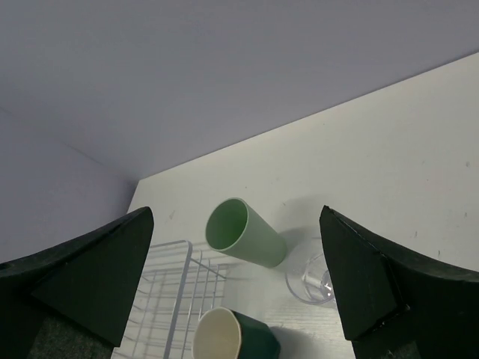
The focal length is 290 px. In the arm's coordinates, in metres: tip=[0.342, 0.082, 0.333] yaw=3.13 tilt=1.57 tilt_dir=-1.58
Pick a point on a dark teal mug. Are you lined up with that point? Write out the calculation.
Dark teal mug: at (227, 334)
Spot straight below the gripper: (409, 330)
Gap right in the picture: about -0.205 m
Gap up in the picture: about 0.005 m
Picture right, in the arm's axes = (cos(yaw), sin(yaw)) = (cos(3.13), sin(3.13)) = (-1.000, 0.012)
Picture up, in the arm's axes = (-sin(yaw), cos(yaw)) = (-0.012, -1.000)
Move = gap right * picture right + gap up * picture up = -0.205 * (-1.000, 0.012) + 0.005 * (-0.012, -1.000) = (0.205, -0.007) m
Goal = tip + move = (0.342, 0.082) + (0.205, -0.007) = (0.547, 0.075) m
Distance to move = sqrt(0.205^2 + (-0.007)^2) = 0.205 m
Lined up (within 0.02 m)? 0.205 >= 0.02, so no
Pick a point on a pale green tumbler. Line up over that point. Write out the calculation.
Pale green tumbler: at (247, 242)
Spot straight below the gripper: (409, 330)
Gap right in the picture: about -0.154 m
Gap up in the picture: about 0.115 m
Picture right, in the arm's axes = (cos(yaw), sin(yaw)) = (cos(3.13), sin(3.13)) = (-1.000, 0.012)
Picture up, in the arm's axes = (-sin(yaw), cos(yaw)) = (-0.012, -1.000)
Move = gap right * picture right + gap up * picture up = -0.154 * (-1.000, 0.012) + 0.115 * (-0.012, -1.000) = (0.153, -0.117) m
Goal = tip + move = (0.342, 0.082) + (0.153, -0.117) = (0.495, -0.035) m
Distance to move = sqrt(0.153^2 + (-0.117)^2) = 0.193 m
Already lined up (within 0.02 m)? 0.193 >= 0.02, so no
